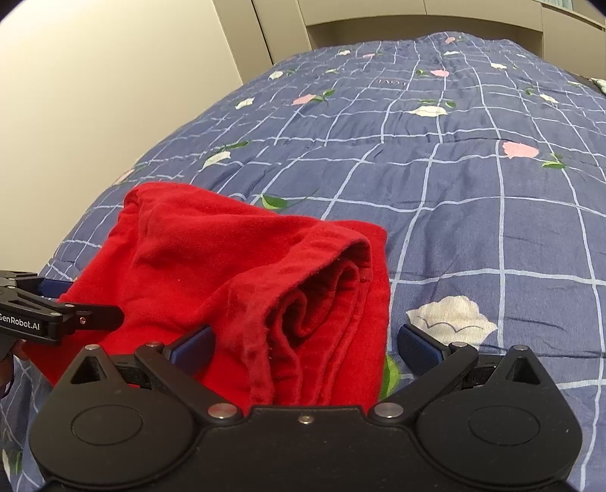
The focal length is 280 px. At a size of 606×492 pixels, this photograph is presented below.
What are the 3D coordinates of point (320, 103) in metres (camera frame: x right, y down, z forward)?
(0.021, -0.245, 0.394)

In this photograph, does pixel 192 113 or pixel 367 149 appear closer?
pixel 367 149

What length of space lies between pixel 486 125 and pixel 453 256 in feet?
0.66

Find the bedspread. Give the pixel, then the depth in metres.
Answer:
[473, 211], 0.169 metres

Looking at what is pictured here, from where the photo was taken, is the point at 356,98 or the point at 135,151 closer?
the point at 356,98

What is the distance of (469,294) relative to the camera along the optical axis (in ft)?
0.44

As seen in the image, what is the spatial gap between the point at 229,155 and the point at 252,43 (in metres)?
1.63

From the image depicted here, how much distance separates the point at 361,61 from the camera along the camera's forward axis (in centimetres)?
59.0

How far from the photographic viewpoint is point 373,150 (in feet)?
0.88

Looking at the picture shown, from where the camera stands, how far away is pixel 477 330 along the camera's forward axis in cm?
12.0

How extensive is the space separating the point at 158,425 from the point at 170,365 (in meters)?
0.03

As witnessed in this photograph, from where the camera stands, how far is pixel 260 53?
1421mm

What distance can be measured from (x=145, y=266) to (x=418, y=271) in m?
0.18

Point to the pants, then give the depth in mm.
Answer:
(235, 265), 143 mm

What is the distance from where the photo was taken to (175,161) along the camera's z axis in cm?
38.9

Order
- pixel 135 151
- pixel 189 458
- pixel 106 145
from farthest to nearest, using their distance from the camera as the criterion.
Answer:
pixel 135 151 → pixel 106 145 → pixel 189 458

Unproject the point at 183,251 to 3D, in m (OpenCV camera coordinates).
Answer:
(-0.073, -0.006, 0.158)

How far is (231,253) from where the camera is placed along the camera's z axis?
0.472ft

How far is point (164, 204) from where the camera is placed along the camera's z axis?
174 mm

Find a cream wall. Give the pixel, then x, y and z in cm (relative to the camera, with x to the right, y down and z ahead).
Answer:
(94,94), at (-91.4, -71.8, 80.1)
